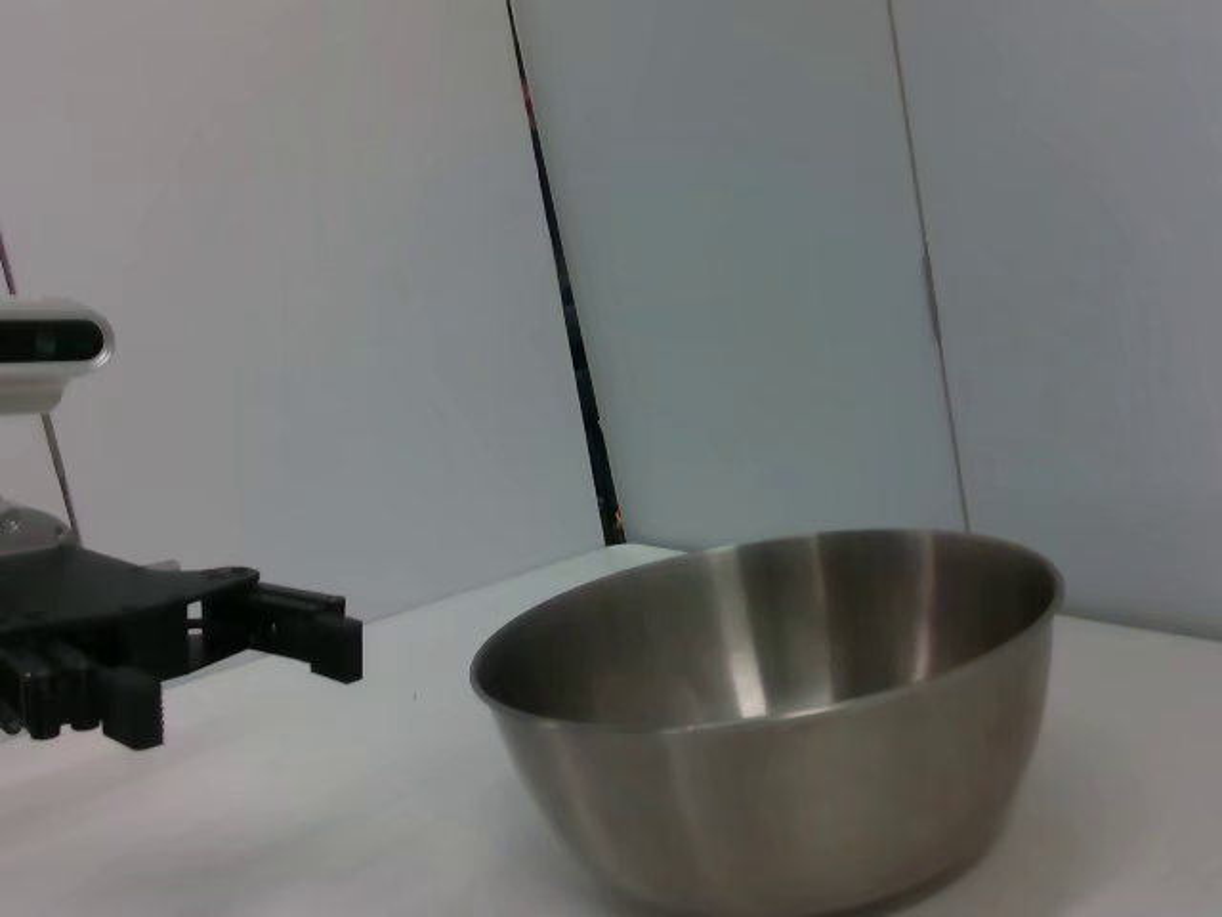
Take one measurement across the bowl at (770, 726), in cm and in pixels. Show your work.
Actual size ~ 17.8 cm
Edges: (518, 768), (1045, 690)
Apparent size = sqrt((1045 - 518)**2 + (768 - 690)**2) = 533 px
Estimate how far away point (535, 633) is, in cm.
48.9
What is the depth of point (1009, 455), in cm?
64.0
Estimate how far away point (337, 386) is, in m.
0.879
